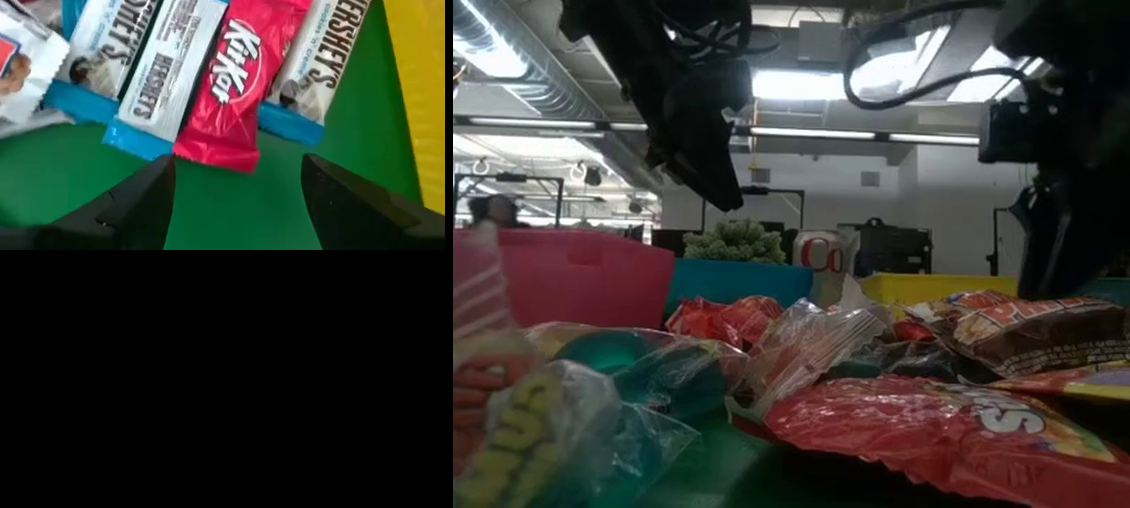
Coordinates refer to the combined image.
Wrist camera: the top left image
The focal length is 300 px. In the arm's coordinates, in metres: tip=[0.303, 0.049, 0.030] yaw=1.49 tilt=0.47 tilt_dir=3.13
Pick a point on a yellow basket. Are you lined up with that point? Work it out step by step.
Yellow basket: at (437, 74)
Going straight down, the gripper lands at: (238, 165)
Offset right in the picture ≈ 0.075 m
Offset up in the picture ≈ 0.035 m
Picture right, in the arm's axes = (cos(yaw), sin(yaw)) = (cos(1.49), sin(1.49)) = (0.081, 0.997)
Picture up, in the arm's axes = (-sin(yaw), cos(yaw)) = (-0.997, 0.081)
Move = offset right * picture right + offset up * picture up = 0.075 * (0.081, 0.997) + 0.035 * (-0.997, 0.081) = (-0.029, 0.078) m
Goal = tip + move = (0.303, 0.049) + (-0.029, 0.078) = (0.274, 0.127) m
Distance to move = sqrt((-0.029)^2 + 0.078^2) = 0.083 m
Lined up (within 0.02 m)? 0.083 >= 0.02, so no
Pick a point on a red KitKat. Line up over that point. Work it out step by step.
Red KitKat: at (232, 77)
Going straight down, the gripper lands at: (238, 165)
Offset right in the picture ≈ -0.002 m
Offset up in the picture ≈ 0.038 m
Picture right, in the arm's axes = (cos(yaw), sin(yaw)) = (cos(1.49), sin(1.49)) = (0.081, 0.997)
Picture up, in the arm's axes = (-sin(yaw), cos(yaw)) = (-0.997, 0.081)
Move = offset right * picture right + offset up * picture up = -0.002 * (0.081, 0.997) + 0.038 * (-0.997, 0.081) = (-0.038, 0.001) m
Goal = tip + move = (0.303, 0.049) + (-0.038, 0.001) = (0.265, 0.050) m
Distance to move = sqrt((-0.038)^2 + 0.001^2) = 0.038 m
Lined up before moving (within 0.02 m)? 0.038 >= 0.02, so no
